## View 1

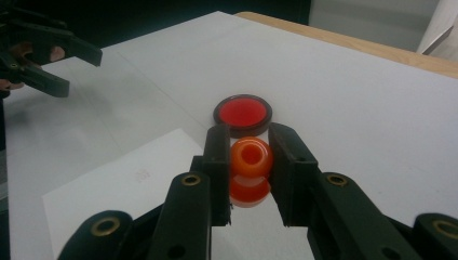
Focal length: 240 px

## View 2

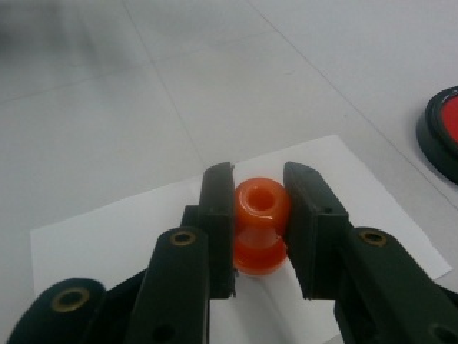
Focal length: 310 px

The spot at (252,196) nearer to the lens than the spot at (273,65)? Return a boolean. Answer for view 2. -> True
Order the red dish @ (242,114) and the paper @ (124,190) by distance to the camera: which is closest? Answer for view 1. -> The paper
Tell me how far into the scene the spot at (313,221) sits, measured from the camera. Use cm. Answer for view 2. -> About 7.3 cm
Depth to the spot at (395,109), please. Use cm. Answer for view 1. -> About 27.1 cm
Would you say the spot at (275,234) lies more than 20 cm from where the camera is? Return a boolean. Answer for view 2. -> False
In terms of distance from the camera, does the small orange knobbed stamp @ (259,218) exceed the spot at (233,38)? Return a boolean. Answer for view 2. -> False
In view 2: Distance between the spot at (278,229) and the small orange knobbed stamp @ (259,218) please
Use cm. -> About 0.7 cm
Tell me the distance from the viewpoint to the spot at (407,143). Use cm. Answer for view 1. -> About 23.1 cm
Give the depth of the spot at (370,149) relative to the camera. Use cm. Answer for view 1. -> About 23.0 cm
